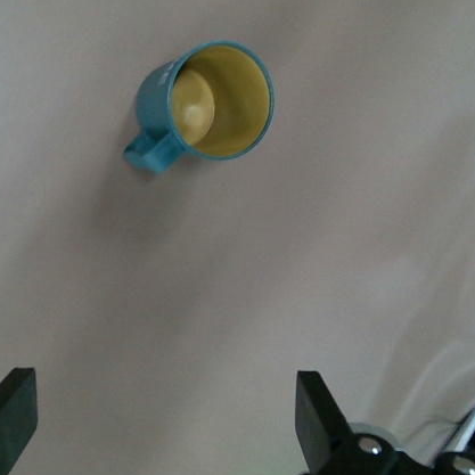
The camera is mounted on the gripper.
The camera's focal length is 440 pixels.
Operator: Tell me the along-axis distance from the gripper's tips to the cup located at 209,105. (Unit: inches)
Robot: The cup located at 209,105: 10.0 in.
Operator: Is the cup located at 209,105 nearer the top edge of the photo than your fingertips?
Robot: Yes.
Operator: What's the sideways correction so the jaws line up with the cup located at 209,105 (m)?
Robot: Approximately 0.023 m to the right.
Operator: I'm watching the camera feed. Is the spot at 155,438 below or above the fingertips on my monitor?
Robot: The spot at 155,438 appears below the fingertips in the picture.
